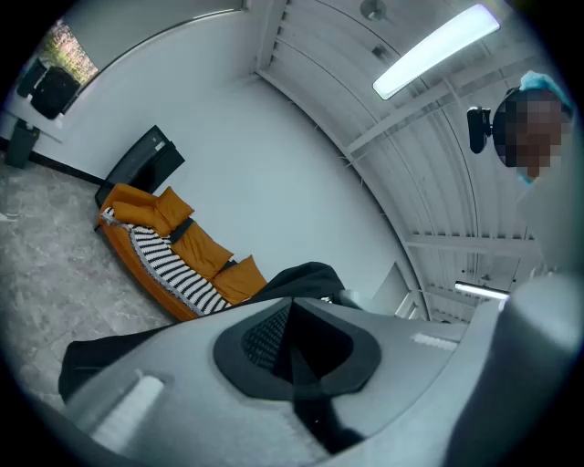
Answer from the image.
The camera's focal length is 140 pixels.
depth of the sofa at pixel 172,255 About 3.3 ft from the camera.
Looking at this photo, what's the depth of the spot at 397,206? Depth: 6.6 ft.
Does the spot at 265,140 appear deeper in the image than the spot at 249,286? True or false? true
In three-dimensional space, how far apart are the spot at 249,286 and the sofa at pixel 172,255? Somewhere around 2.7 ft.
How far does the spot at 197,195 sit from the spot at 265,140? Straight line: 3.6 ft.
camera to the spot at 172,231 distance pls Close to 3.8 ft.
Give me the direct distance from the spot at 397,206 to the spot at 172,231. About 10.5 ft.
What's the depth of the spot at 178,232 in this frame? About 4.0 ft.
